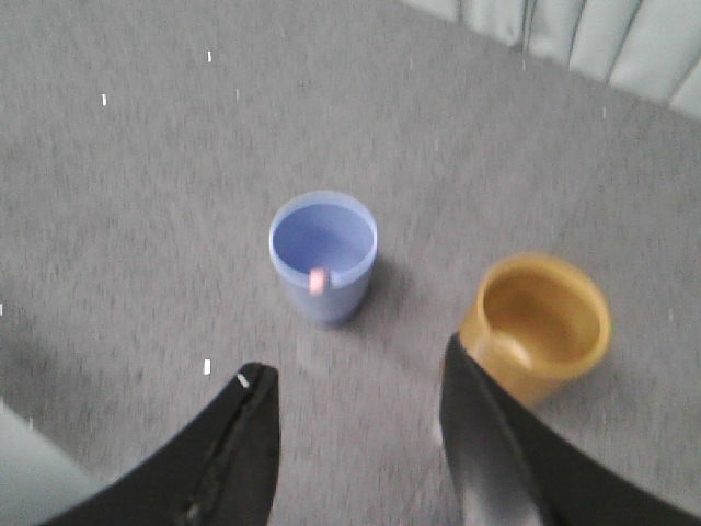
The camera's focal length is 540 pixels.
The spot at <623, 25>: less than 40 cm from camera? nope
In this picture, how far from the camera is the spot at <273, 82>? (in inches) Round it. about 24 in
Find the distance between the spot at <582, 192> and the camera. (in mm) about 548 mm
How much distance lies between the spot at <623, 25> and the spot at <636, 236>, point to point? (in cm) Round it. about 23 cm
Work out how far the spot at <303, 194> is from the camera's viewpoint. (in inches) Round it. about 21 in
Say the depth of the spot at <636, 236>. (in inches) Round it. about 21 in
